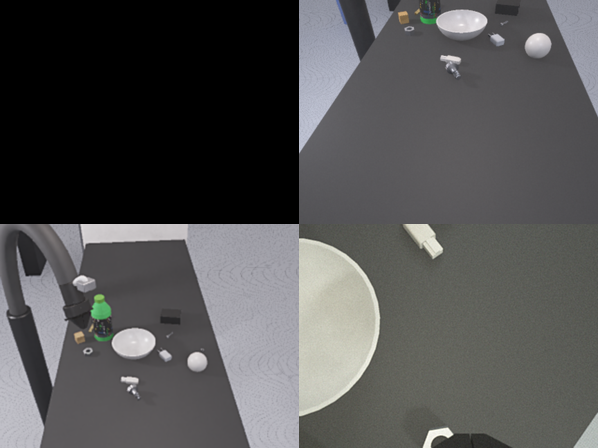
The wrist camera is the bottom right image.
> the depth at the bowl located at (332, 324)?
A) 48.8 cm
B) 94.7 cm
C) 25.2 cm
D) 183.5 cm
C) 25.2 cm
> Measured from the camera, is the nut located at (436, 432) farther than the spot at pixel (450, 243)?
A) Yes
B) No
B) No
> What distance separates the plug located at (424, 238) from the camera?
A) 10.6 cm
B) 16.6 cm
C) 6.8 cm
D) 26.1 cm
D) 26.1 cm
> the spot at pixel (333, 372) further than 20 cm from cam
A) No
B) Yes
B) Yes
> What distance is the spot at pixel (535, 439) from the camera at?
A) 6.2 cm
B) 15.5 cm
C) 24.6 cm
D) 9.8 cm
C) 24.6 cm
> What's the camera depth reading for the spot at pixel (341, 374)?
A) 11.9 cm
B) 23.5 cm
B) 23.5 cm
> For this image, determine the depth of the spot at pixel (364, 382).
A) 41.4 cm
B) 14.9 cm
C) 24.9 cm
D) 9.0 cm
C) 24.9 cm
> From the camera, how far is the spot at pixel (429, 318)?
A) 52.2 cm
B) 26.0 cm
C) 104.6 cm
B) 26.0 cm
